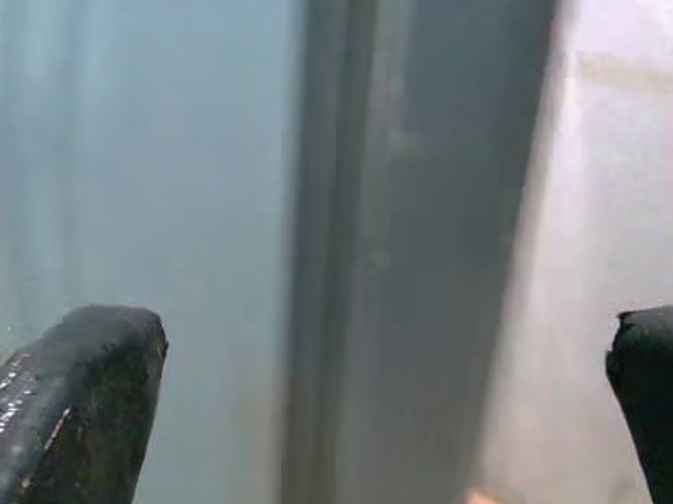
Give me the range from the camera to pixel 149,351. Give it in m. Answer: 0.093
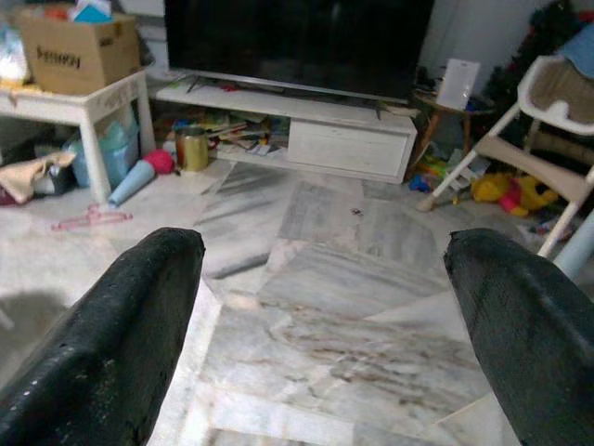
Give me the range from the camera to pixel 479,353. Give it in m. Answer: 0.089
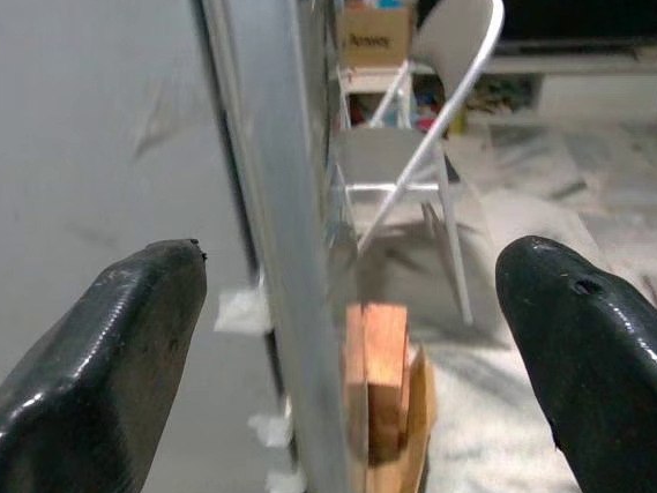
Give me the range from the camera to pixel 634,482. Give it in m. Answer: 0.065
